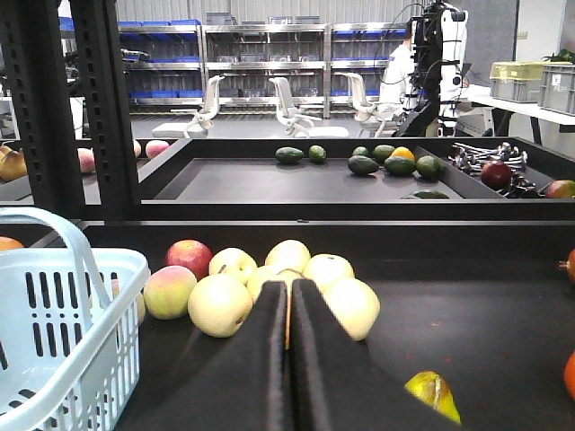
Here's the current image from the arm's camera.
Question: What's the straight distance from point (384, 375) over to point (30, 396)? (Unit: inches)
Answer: 22 inches.

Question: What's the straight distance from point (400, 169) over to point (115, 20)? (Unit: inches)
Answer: 35 inches.

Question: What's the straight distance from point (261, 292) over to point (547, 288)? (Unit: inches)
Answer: 30 inches.

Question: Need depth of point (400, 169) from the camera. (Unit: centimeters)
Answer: 136 centimeters.

